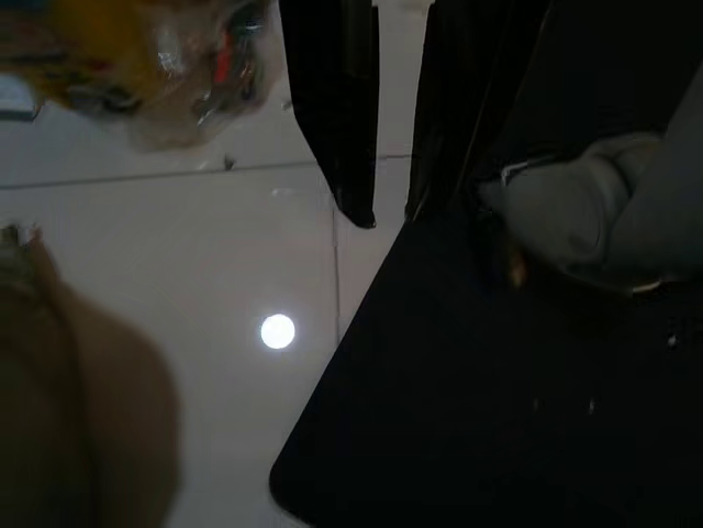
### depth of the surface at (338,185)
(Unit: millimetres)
Maybe 88mm.

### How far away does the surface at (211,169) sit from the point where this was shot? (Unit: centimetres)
About 64.3cm.

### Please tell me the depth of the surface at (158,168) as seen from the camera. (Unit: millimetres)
The surface at (158,168) sits about 648mm away.

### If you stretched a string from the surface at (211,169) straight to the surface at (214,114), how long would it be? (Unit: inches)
Around 3.3in.

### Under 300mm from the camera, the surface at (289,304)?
No

